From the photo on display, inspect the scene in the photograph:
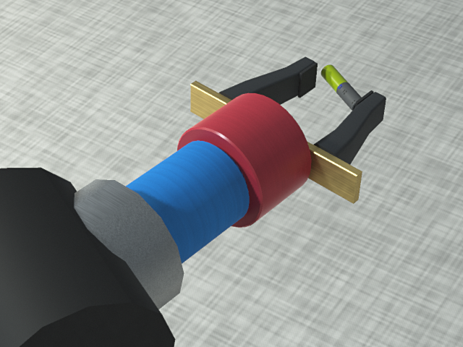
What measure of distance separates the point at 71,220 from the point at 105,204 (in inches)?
0.99

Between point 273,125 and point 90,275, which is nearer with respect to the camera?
point 90,275

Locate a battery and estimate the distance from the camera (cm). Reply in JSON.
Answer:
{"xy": [340, 85], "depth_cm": 74.7}

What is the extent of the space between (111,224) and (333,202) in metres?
0.543

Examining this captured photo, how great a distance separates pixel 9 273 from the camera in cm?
54.4

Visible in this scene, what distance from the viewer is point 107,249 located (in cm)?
58.0

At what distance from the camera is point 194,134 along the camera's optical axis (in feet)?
2.202

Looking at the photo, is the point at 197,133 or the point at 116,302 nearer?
the point at 116,302

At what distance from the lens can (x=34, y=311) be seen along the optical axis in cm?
52.5

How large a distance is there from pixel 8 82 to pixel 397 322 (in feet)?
1.769

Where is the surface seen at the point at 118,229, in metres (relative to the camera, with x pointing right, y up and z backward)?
(-0.059, -0.029, -0.589)

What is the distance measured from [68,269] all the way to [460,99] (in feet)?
2.484

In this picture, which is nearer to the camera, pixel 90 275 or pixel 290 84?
pixel 90 275

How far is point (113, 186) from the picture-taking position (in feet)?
2.003

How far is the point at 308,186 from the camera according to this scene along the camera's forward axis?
1.125 meters

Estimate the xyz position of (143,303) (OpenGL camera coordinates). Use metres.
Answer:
(-0.043, -0.064, -0.551)

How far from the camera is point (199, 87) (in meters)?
0.728

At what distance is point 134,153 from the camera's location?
117.2cm
